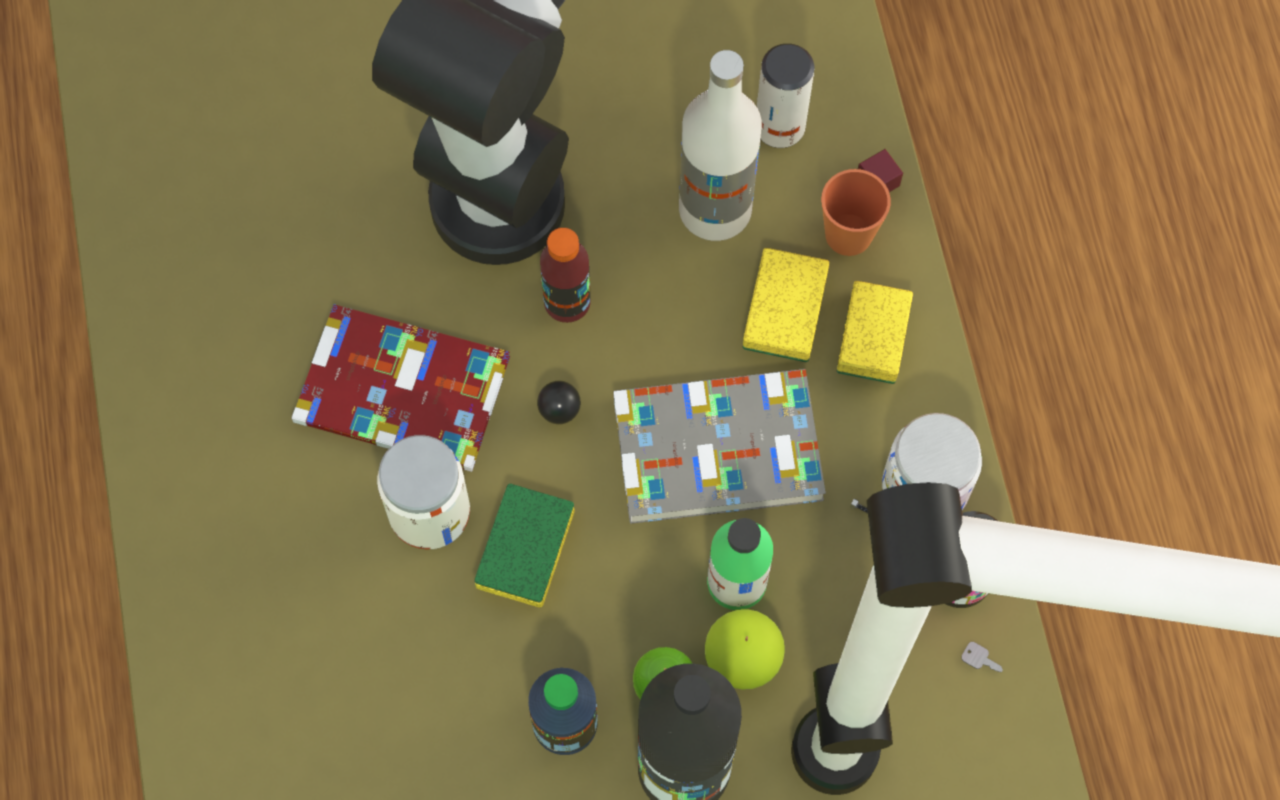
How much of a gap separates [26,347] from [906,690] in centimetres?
157.2

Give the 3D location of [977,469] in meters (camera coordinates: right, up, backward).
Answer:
(0.320, -0.066, -2.108)

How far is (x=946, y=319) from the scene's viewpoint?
227.1 cm

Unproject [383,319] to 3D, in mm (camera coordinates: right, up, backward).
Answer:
(-260, 82, -2255)

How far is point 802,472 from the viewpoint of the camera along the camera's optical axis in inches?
86.11

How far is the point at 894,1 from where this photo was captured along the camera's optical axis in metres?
3.372

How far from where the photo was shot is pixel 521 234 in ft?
7.429

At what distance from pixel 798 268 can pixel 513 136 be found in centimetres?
34.3

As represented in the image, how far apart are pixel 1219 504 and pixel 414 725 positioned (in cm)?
141.8

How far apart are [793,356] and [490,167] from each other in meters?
0.366

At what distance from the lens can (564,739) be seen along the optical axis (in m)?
2.045

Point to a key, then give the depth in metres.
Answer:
(978,657), 2.143 metres

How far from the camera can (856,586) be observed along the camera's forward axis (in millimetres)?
2171

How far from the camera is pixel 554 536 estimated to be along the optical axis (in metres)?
2.163

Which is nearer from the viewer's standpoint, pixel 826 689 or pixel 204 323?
pixel 826 689

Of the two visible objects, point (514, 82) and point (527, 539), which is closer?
point (514, 82)

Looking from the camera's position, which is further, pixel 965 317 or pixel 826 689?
pixel 965 317

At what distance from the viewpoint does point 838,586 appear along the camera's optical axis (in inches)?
85.48
